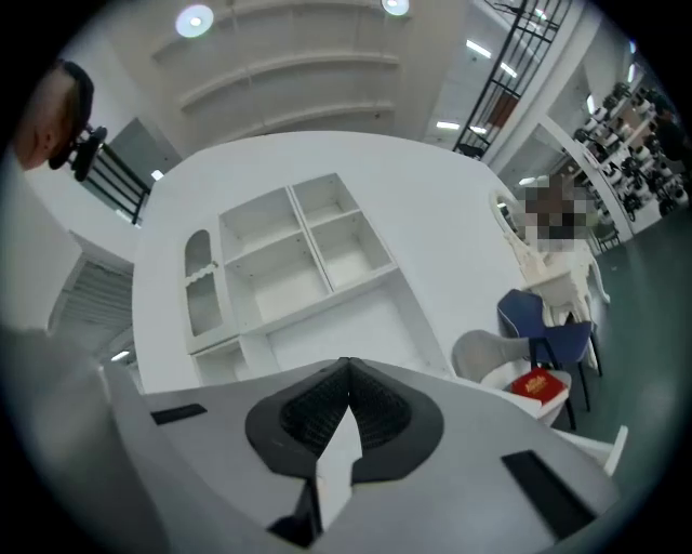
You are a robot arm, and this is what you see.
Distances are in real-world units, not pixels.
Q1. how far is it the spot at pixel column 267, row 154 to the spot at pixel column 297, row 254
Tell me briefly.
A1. Just about 119.4 centimetres.

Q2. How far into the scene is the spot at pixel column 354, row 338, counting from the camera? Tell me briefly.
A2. It's about 80.4 centimetres away.

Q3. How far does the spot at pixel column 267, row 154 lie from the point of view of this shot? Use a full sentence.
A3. The spot at pixel column 267, row 154 sits about 121.4 centimetres away.

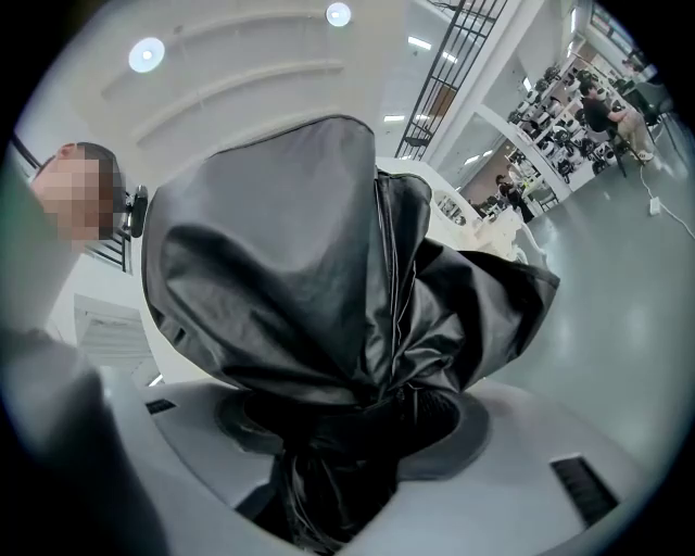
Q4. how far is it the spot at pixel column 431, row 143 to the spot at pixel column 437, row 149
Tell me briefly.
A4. Just about 18.4 centimetres.

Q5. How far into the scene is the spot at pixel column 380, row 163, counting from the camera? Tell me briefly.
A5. It's about 186.2 centimetres away.

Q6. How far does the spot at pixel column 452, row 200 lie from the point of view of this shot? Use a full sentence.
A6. The spot at pixel column 452, row 200 sits about 186.0 centimetres away.

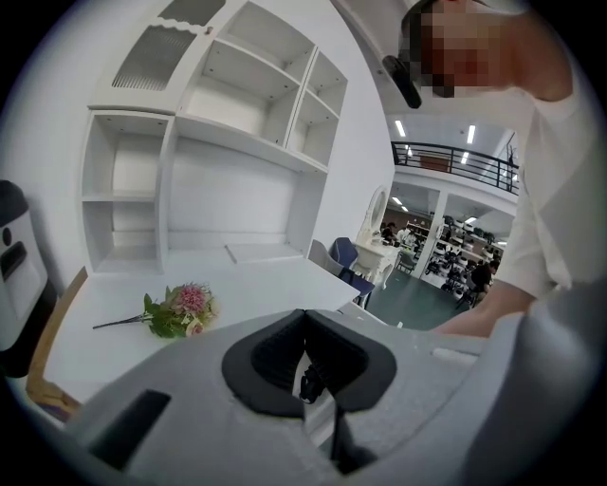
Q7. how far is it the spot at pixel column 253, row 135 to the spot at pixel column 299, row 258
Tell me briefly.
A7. Just about 64.7 centimetres.

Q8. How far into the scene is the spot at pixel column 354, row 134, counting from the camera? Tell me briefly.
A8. It's about 112.7 centimetres away.

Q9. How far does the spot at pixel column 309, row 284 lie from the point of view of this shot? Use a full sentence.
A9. The spot at pixel column 309, row 284 sits about 60.0 centimetres away.

